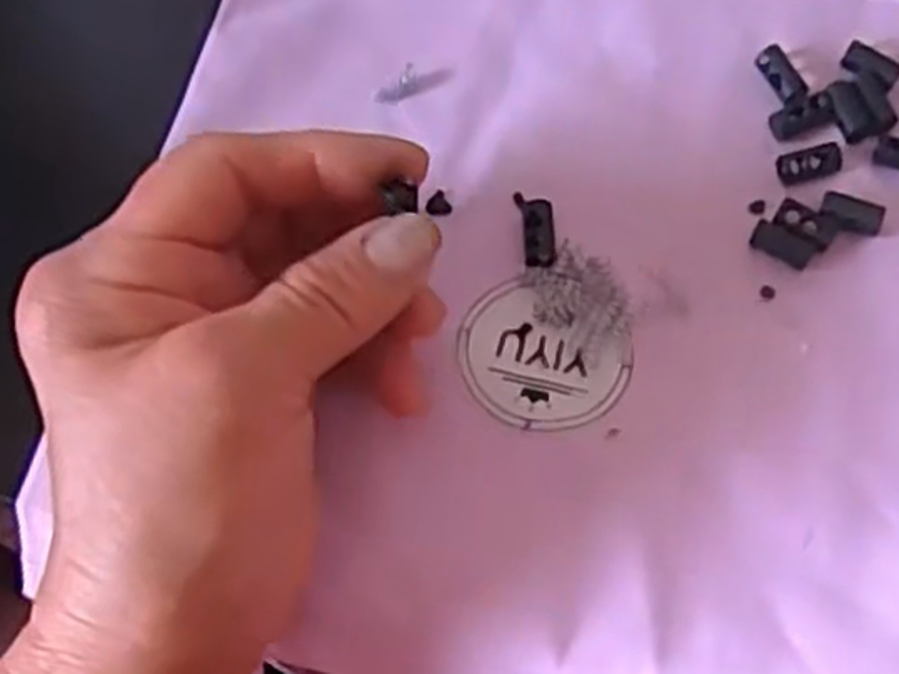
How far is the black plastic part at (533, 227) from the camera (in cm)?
31.8
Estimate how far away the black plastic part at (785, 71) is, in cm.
33.6
